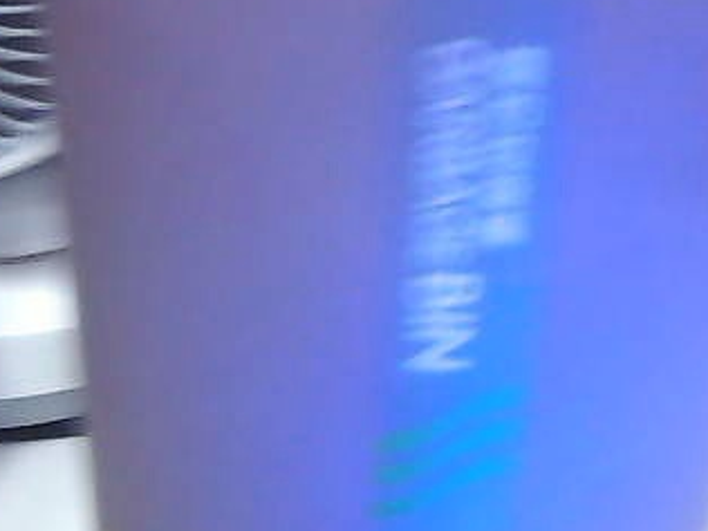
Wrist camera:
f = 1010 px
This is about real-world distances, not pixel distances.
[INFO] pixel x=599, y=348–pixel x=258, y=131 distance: 0.07m
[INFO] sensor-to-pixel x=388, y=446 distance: 0.18m
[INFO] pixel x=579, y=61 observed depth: 0.14m
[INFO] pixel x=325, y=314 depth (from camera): 0.17m
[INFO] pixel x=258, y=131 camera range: 0.15m
